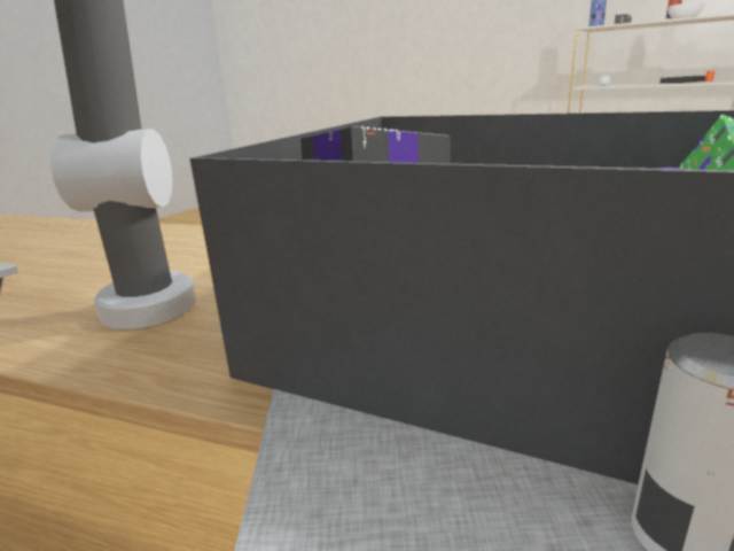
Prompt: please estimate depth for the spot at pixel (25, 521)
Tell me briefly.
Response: 124.0 cm, roughly.

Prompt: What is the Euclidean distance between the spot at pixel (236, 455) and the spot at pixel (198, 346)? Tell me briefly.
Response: Close to 99.7 cm.

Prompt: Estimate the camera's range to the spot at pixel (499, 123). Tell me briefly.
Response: It's about 66.7 cm away.

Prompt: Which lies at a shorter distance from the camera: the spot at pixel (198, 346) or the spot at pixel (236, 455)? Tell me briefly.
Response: the spot at pixel (198, 346)

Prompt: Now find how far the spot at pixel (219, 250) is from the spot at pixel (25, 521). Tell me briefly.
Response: I get 127.7 cm.

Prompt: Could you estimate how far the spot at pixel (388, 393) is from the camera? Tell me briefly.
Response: 40.9 cm, roughly.

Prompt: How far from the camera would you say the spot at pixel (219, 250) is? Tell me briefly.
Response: 43.3 cm or so.

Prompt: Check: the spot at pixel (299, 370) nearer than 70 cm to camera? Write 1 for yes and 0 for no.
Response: 1

